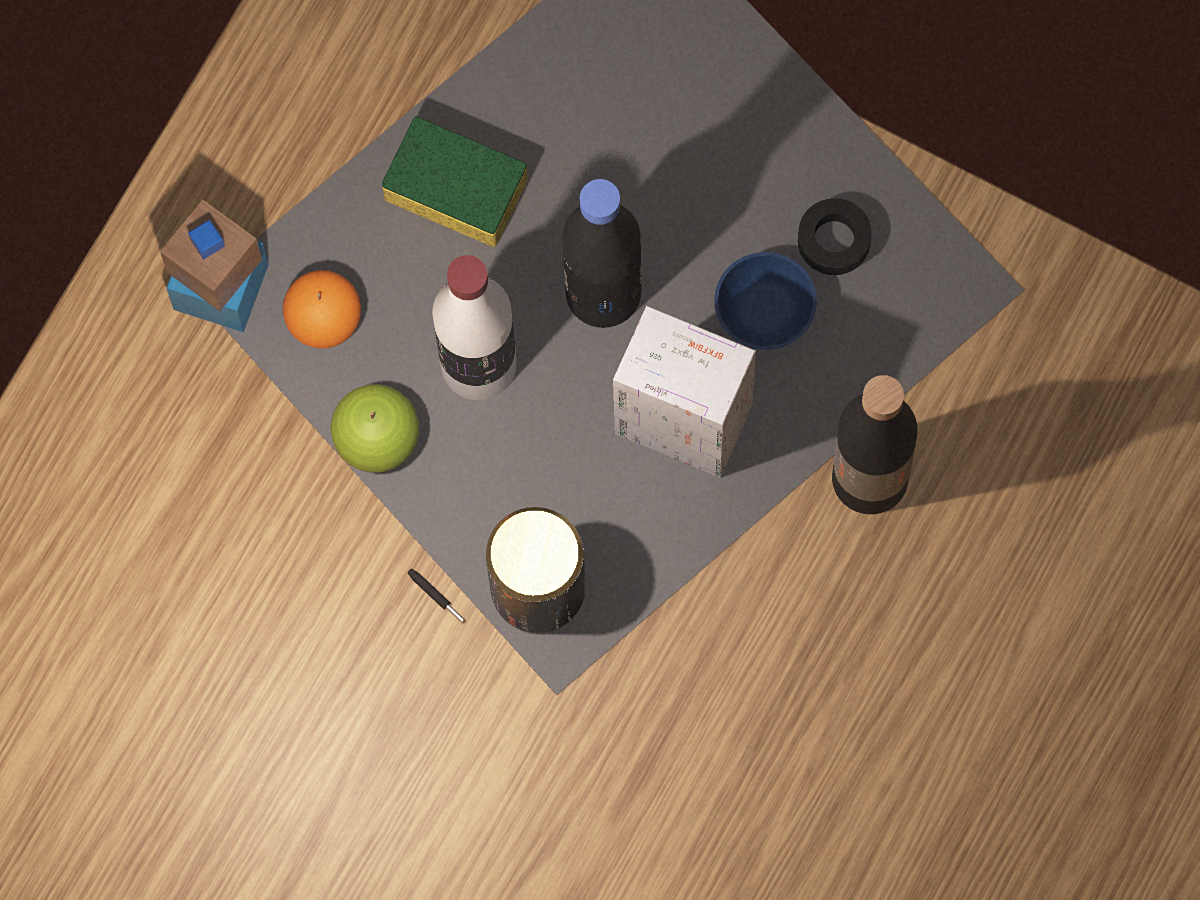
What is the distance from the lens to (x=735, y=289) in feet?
12.306

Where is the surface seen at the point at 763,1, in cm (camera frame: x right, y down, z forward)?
(16.6, -45.6, 483.0)

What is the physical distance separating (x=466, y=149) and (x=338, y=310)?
169 mm

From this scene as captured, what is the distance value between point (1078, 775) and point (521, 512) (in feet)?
1.562

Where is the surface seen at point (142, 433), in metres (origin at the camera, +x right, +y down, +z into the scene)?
(-0.360, -0.013, 3.736)

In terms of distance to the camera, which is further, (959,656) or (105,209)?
(105,209)

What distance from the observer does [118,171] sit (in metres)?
4.789

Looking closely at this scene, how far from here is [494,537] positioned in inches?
141.53

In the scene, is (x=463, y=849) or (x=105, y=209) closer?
(x=463, y=849)

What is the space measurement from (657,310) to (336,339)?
0.908 feet

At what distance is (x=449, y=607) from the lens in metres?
3.689

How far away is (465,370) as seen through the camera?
3663mm

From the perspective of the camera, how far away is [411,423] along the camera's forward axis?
3.683 metres

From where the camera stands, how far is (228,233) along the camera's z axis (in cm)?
366.1

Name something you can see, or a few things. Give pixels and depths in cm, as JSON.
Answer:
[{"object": "bottle", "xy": [602, 257], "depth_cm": 360.3}]

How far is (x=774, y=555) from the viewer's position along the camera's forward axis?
3.703 meters

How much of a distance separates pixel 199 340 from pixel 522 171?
288 millimetres
